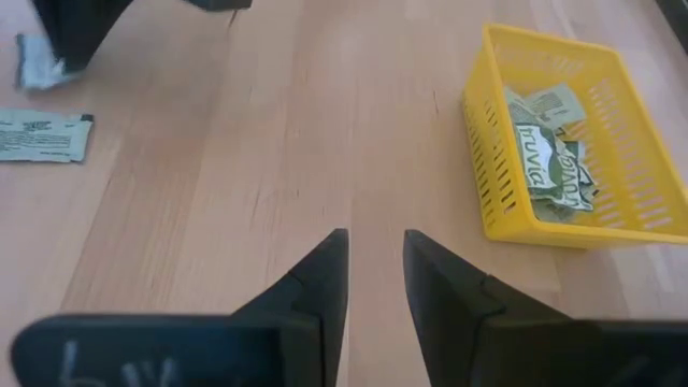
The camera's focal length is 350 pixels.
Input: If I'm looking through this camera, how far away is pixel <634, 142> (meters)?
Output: 0.232 meters
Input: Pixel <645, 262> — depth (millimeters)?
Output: 245 millimeters
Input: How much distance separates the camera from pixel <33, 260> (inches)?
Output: 6.7 inches
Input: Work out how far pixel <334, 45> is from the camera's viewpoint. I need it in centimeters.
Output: 27.9 centimeters
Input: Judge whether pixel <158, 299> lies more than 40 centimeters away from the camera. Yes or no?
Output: no
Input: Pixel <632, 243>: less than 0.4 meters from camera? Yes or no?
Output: yes
